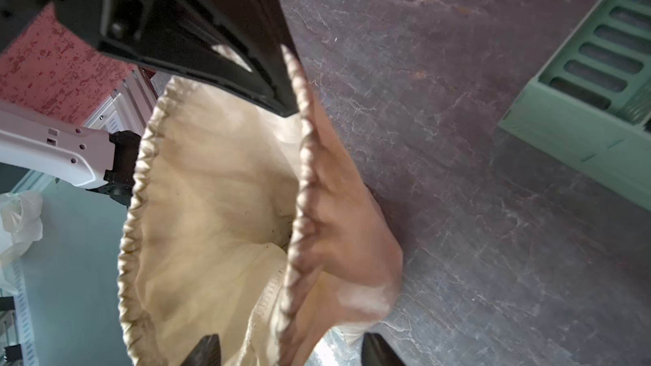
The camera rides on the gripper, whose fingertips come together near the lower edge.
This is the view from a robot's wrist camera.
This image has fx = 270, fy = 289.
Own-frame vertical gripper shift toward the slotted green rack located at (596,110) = up
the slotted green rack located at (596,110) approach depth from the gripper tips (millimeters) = 177
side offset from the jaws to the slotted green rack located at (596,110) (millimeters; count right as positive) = 261
